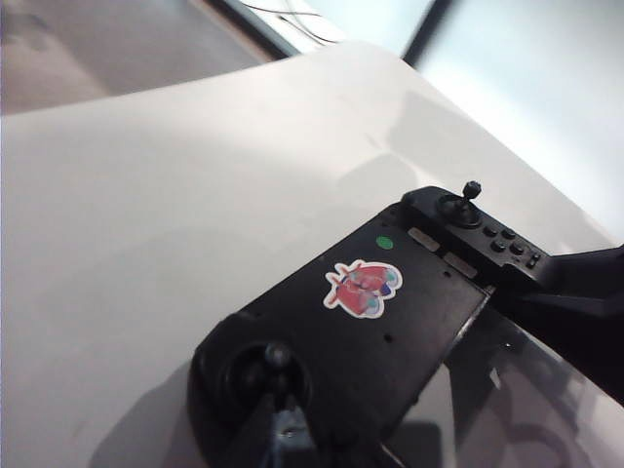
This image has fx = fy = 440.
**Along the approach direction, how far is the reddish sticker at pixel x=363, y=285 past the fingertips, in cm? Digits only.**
12.0

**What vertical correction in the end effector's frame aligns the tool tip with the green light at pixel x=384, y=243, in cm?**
down 4.6

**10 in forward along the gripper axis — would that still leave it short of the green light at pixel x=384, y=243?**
No.

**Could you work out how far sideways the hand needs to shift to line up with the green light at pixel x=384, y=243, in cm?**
right 4.4

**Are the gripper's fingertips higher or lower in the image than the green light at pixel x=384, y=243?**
Lower.

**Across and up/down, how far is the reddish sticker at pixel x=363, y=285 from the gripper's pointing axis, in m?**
right 0.030, down 0.052

